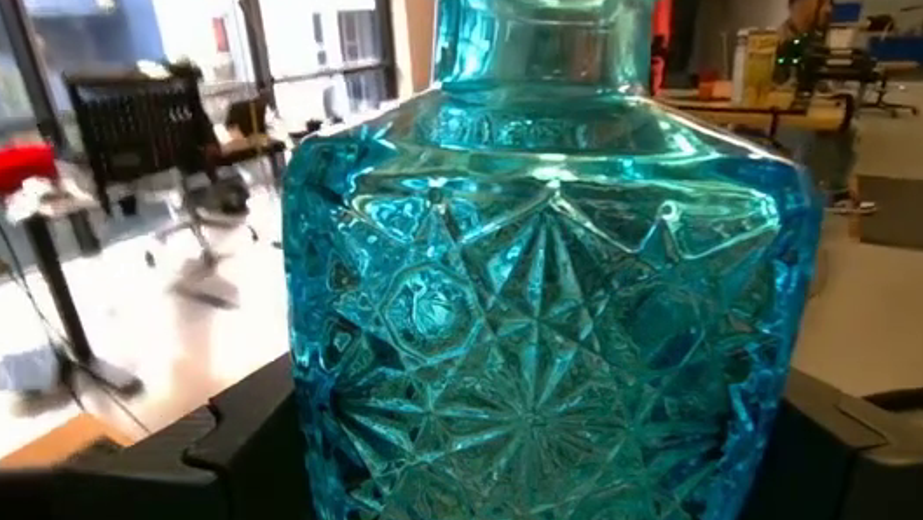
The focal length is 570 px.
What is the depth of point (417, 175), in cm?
7.0
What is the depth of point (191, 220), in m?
3.59
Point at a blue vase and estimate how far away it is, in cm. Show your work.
Position in the image: (548, 241)
Opposite edges: (287, 256), (812, 256)
Span in pixels = 812 - 287 = 525 px
True span ≈ 6.6 cm
Distance from the camera = focal length · true span / span in pixels = 570 · 6.6 / 525 = 7.2 cm
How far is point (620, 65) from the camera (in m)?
0.08
